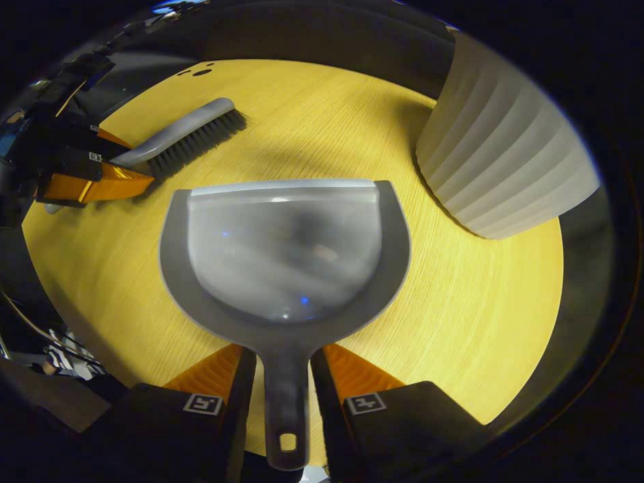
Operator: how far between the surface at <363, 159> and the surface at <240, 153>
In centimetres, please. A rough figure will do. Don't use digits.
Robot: Fourteen centimetres
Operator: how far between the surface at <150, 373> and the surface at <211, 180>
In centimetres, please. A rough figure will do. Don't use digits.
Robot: Twenty-five centimetres
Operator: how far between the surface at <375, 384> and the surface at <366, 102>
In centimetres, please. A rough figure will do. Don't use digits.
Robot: Thirty-six centimetres
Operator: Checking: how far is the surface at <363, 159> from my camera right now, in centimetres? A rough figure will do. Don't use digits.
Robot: Twenty-three centimetres
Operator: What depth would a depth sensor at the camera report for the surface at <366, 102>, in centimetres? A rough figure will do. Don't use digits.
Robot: Twenty-seven centimetres
